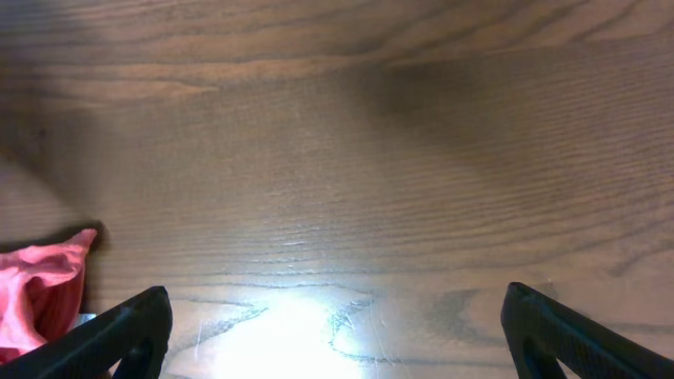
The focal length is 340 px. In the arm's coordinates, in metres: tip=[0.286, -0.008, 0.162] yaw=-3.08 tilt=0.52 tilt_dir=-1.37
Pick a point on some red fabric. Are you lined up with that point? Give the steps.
Red fabric: pixel (40, 268)
Spot straight below the gripper: (352, 251)
Error right in the picture: about -0.242 m
Error up in the picture: about -0.015 m
Picture right, in the arm's axes = (cos(yaw), sin(yaw)) = (cos(-3.08), sin(-3.08)) = (-0.998, -0.062)
Picture up, in the arm's axes = (-sin(yaw), cos(yaw)) = (0.062, -0.998)
Move = error right * picture right + error up * picture up = -0.242 * (-0.998, -0.062) + (-0.015) * (0.062, -0.998) = (0.241, 0.030) m
New position = tip + move = (0.286, -0.008) + (0.241, 0.030) = (0.527, 0.022) m
Distance to move = sqrt(0.241^2 + 0.030^2) = 0.243 m
Lined up (within 0.02 m)? 0.243 >= 0.02, so no
